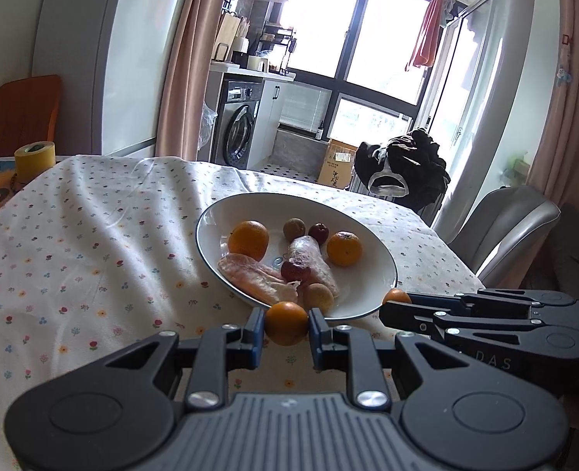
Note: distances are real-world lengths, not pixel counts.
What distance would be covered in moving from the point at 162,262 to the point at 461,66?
2.266 metres

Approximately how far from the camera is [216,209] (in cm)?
30.2

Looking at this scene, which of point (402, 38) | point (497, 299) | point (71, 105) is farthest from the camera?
point (402, 38)

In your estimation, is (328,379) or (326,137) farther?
(326,137)

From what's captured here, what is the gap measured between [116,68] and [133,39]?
0.125 meters

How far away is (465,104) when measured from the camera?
127.5 centimetres

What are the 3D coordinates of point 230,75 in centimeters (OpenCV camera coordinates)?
(-34.2, -93.3, 146.5)

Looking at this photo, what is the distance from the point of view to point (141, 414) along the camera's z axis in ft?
0.156

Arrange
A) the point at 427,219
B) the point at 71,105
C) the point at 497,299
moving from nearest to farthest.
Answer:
the point at 497,299, the point at 71,105, the point at 427,219

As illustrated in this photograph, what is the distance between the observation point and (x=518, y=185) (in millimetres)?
952

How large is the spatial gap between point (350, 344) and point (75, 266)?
0.262 metres

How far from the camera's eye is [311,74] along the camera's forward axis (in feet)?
8.270

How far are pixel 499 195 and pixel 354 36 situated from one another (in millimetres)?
2118

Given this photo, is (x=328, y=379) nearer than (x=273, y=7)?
Yes

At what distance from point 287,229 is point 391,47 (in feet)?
8.848

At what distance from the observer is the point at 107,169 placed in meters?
0.409

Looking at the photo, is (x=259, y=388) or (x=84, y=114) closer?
(x=259, y=388)

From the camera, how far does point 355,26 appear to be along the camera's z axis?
84.75 inches

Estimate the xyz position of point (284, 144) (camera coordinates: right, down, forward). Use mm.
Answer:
(-48, -912, 2784)

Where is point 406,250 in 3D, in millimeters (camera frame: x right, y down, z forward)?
(176, 22, 406)

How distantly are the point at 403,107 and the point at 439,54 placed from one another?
2.320ft

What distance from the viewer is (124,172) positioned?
1.357 ft

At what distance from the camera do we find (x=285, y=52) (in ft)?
7.784
